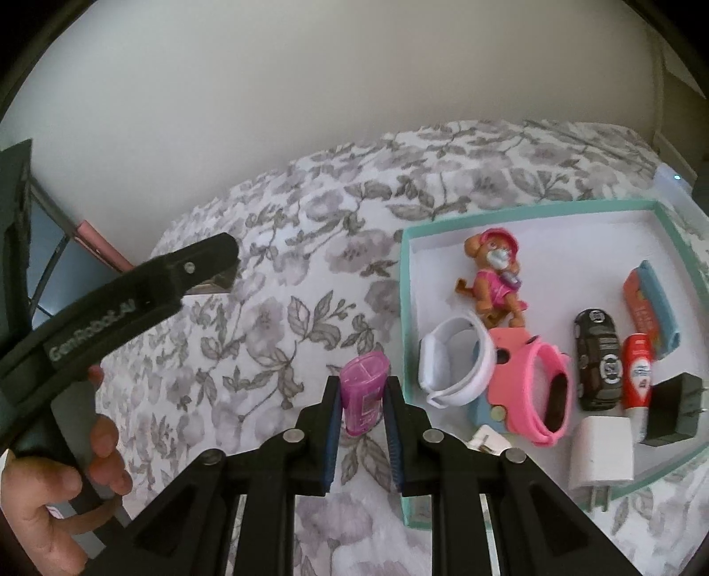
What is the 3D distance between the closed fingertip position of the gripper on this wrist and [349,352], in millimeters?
103

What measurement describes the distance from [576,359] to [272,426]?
0.838 ft

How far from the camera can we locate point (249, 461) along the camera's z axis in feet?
0.216

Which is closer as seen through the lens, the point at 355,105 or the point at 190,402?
the point at 190,402

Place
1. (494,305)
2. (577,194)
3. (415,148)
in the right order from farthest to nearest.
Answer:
1. (415,148)
2. (577,194)
3. (494,305)

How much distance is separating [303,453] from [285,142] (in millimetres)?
596

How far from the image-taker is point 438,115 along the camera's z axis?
37.5 cm

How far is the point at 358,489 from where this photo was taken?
170mm

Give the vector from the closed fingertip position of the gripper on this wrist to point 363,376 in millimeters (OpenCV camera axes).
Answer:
(1, -10, -17)

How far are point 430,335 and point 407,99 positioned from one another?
433 mm

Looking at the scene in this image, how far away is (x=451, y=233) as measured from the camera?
0.748 ft

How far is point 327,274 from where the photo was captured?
28.7 cm

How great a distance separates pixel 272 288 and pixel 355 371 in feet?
0.754

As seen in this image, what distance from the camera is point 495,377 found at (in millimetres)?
152

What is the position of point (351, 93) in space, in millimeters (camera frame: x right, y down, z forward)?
(-15, -395, 374)

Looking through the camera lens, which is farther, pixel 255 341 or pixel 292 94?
pixel 292 94

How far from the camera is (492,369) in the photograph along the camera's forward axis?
15.0cm

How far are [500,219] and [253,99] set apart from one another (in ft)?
1.738

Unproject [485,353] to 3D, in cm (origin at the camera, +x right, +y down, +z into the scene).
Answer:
(7.2, 2.3, 14.4)

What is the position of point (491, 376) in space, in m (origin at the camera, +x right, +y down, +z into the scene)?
(0.082, 0.040, 0.153)

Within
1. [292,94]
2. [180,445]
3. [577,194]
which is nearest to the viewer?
[577,194]

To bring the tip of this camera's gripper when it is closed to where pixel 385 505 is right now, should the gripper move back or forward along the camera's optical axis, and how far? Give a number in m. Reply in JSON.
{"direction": "forward", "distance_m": 0.028}

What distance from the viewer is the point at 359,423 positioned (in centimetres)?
12.1

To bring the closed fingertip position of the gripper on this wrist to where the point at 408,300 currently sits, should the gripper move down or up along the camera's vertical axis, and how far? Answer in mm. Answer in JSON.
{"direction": "up", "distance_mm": 46}

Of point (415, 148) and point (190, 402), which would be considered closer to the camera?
point (190, 402)

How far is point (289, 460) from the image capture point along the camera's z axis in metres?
0.068

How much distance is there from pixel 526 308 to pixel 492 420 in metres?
0.084
